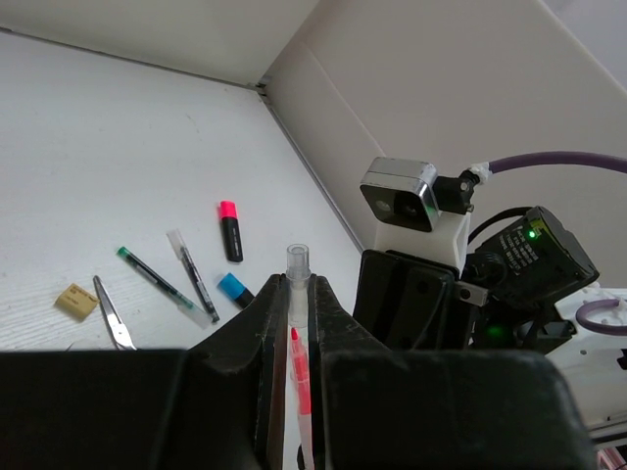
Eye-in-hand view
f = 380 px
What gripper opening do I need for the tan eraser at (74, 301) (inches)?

1.3 inches

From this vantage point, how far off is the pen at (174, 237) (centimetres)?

52.6 centimetres

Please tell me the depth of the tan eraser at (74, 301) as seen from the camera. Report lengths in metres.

0.384 metres

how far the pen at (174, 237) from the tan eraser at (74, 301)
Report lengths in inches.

6.4 inches

